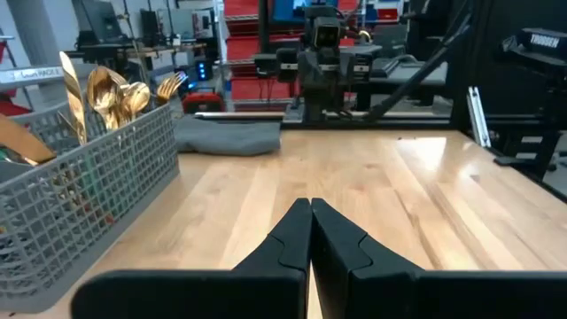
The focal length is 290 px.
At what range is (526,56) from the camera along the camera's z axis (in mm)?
699

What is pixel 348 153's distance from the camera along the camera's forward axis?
0.593 m

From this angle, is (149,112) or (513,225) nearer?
(513,225)

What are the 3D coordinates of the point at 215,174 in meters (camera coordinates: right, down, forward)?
(-0.128, 0.021, 0.526)

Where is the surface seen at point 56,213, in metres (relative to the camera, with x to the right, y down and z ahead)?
(-0.225, 0.050, 0.278)

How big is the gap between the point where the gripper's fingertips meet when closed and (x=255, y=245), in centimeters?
25.5

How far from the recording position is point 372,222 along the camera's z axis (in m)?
0.381

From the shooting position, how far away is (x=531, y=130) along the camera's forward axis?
2.272 ft

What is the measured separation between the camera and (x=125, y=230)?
0.381m

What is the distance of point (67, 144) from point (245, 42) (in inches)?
89.15

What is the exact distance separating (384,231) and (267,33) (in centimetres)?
109.0

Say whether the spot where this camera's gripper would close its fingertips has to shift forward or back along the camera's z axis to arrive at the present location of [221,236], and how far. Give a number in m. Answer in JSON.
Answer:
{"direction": "forward", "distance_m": 0.257}

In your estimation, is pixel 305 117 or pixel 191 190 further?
pixel 305 117

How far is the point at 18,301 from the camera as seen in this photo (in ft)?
0.843

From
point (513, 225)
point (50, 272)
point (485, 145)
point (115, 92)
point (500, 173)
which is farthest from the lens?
point (485, 145)

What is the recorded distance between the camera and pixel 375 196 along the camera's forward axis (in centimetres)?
44.2

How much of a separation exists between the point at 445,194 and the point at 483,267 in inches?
5.99

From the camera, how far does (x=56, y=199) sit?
0.277 meters

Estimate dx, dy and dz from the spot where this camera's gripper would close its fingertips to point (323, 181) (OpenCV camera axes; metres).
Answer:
(0.054, 0.013, 0.379)

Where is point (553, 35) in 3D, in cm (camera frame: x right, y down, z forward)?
(60.9, -29.0, 64.8)

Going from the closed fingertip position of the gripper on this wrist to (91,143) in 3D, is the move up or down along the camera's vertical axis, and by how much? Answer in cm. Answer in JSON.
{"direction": "up", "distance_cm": 4.1}

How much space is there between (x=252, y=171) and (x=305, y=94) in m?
0.280

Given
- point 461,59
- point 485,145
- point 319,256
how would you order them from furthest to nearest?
point 461,59
point 485,145
point 319,256

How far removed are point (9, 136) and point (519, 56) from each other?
3.238 feet

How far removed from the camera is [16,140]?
0.844ft

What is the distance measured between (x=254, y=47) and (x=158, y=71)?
2.606 meters

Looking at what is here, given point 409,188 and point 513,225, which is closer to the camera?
point 513,225
